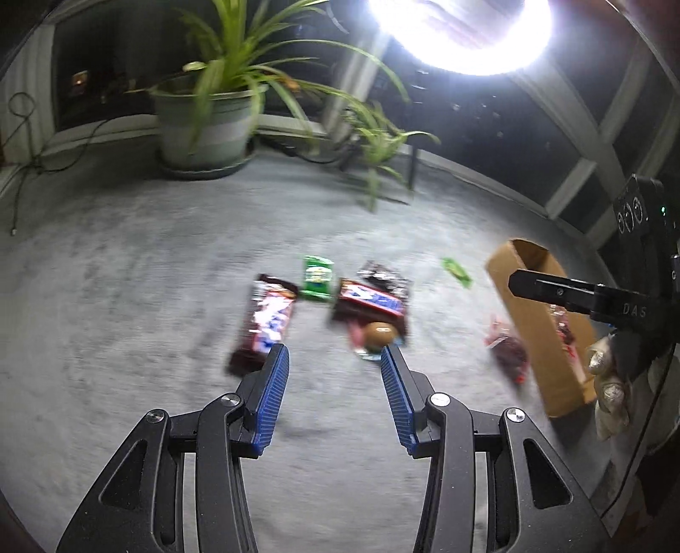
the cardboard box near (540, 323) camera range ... 25 cm.
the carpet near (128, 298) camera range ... 17 cm.
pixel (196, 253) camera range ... 22 cm.
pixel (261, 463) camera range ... 14 cm.
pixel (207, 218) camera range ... 25 cm.
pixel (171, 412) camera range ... 14 cm.
